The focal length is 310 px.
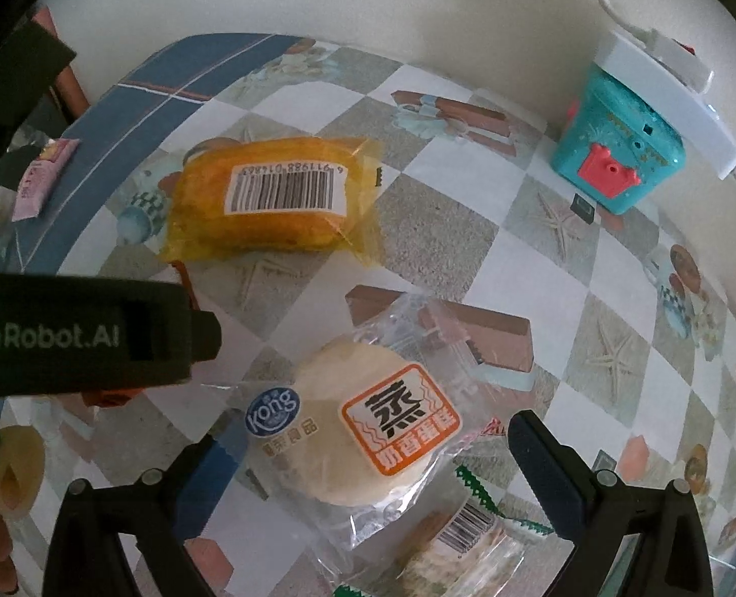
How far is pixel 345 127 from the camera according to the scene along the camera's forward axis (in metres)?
0.19

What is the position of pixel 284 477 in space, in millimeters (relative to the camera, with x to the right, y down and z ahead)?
(-27, 56, 85)

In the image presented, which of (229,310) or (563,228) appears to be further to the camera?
(563,228)

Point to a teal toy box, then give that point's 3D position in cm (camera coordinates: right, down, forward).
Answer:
(619, 156), at (16.0, -9.6, 13.6)

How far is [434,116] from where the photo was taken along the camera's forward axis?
200 millimetres

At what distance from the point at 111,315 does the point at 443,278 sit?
139mm

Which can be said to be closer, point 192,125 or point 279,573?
point 279,573

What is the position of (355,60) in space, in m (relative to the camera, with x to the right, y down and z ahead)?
(-0.013, -0.220, 0.225)

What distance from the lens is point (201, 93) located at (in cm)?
21.4

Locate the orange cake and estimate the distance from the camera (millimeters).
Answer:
(270, 201), 120 millimeters

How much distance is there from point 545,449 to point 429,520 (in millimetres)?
72

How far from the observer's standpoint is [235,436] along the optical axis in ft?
0.28

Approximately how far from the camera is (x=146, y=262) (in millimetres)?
151

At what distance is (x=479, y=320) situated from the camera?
145mm

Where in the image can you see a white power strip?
(675,95)

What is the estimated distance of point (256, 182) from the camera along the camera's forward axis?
0.12 meters

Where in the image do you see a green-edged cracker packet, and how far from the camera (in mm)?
(452, 545), 90 mm

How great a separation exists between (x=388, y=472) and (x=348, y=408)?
2.3 centimetres

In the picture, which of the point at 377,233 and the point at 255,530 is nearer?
the point at 255,530

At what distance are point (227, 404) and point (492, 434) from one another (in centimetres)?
12.4

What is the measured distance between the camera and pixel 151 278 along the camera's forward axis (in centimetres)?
14.8
